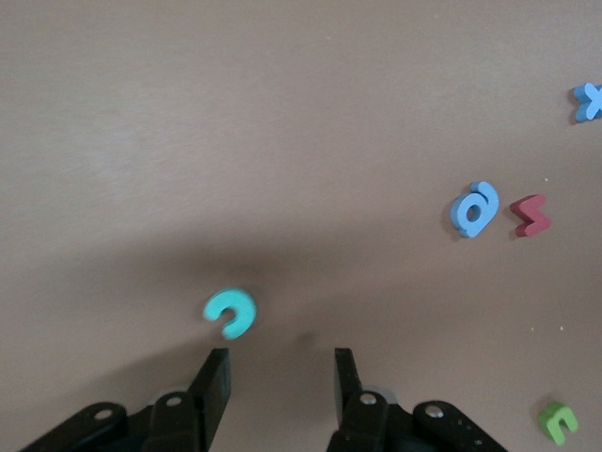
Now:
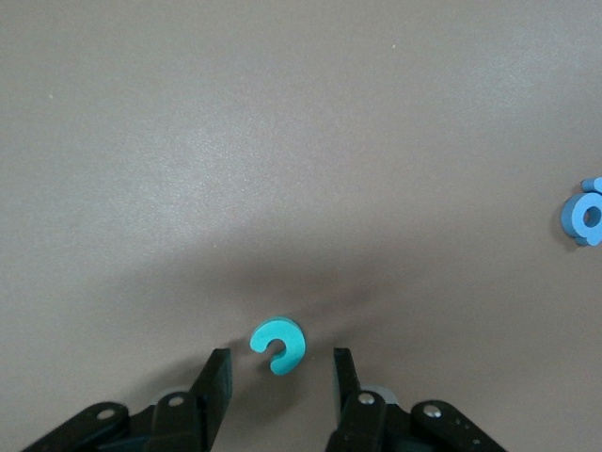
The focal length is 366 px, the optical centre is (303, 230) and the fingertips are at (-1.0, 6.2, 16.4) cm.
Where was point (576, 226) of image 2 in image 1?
[460, 220]
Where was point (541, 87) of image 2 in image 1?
[448, 97]
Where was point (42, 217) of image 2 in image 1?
out of view
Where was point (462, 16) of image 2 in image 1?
[391, 23]
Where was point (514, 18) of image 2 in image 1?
[434, 34]
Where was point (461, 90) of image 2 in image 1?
[382, 88]
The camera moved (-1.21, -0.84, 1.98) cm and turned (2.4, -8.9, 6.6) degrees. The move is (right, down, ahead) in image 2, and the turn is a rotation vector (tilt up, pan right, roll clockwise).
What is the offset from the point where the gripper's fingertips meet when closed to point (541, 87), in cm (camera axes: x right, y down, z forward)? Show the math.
In image 1: (448, 97)
Lens distortion: small
With the camera's turn undone = (448, 97) rotated by (-2.4, 8.9, -6.6) degrees = (499, 85)
Disparity in x = 499 - 541 = -42 px
Pixels from centre = 499 - 303 = 196 px
Depth = (focal length * move right - pixels from centre * move ahead) / disparity = (366 * (-1.21) - 196 * 1.98) / (-42) = (-442.86 - 388.08) / (-42) = -830.94 / (-42) = 19.8 cm
Right of the camera = (x - centre x) * depth / focal length = (541 - 303) * 19.8 / 366 = 12.9 cm
Down from the camera = (y - centre y) * depth / focal length = (87 - 230) * 19.8 / 366 = -7.7 cm
Offset = (right, down, depth) - fingertips = (12.9, -7.7, 19.8) - (-1.0, 6.2, 16.4) = (13.9, -13.9, 3.4) cm
Between the fingers? no
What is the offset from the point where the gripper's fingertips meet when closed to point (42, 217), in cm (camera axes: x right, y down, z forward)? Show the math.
In image 1: out of view, so can't triangulate
Estimated depth: about 15.9 cm
Right of the camera: about -11.5 cm
Down from the camera: about -0.6 cm
Offset = (right, down, depth) - fingertips = (-11.5, -0.6, 15.9) - (-1.0, 6.2, 16.4) = (-10.5, -6.8, -0.5) cm
Between the fingers? no
